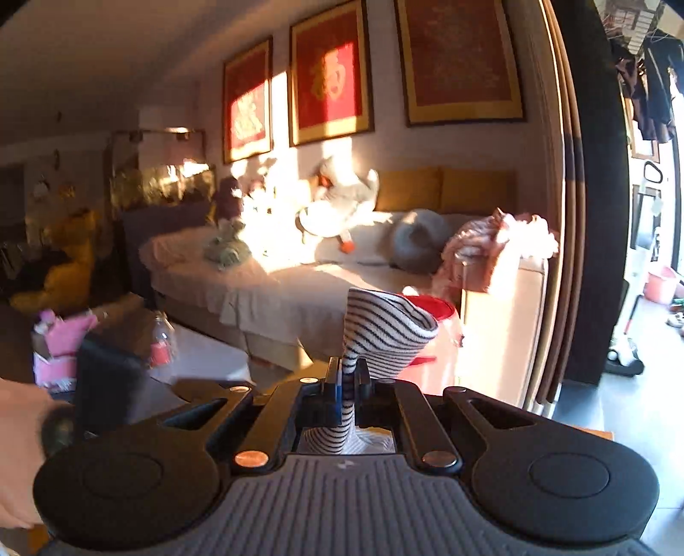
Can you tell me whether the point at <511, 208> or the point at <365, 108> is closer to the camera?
The point at <511, 208>.
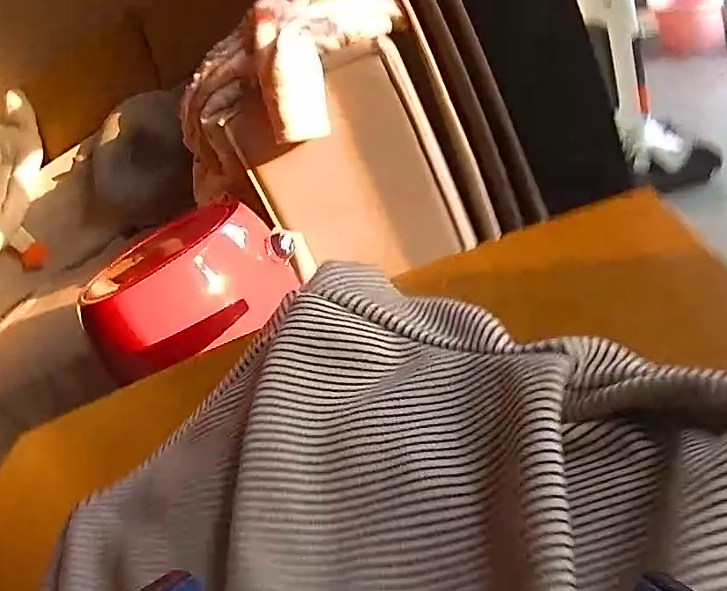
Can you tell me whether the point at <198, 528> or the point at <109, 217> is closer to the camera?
The point at <198, 528>.
